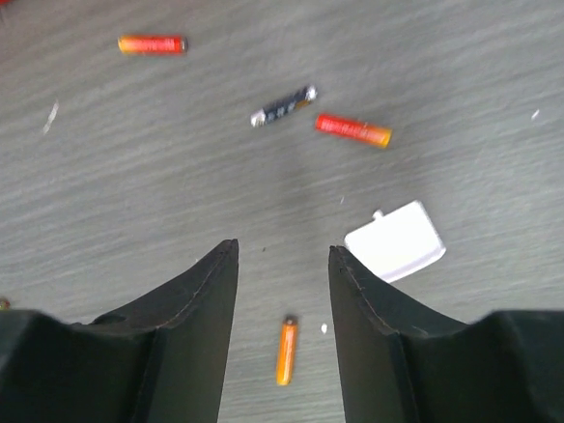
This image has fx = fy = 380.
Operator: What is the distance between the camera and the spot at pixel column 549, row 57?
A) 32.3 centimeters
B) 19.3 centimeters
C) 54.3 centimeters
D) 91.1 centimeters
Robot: B
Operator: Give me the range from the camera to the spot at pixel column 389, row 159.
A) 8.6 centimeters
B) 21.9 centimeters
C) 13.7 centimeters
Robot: B
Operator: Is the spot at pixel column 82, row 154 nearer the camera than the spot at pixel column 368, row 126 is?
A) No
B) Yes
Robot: A
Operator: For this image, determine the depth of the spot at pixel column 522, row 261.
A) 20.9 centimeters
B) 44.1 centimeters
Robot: A
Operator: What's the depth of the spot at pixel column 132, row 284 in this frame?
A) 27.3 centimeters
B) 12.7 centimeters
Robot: A
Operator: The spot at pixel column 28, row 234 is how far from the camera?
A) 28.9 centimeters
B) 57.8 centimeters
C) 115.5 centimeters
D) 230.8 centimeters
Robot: A
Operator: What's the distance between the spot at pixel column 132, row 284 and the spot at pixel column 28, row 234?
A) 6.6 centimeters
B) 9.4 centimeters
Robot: B
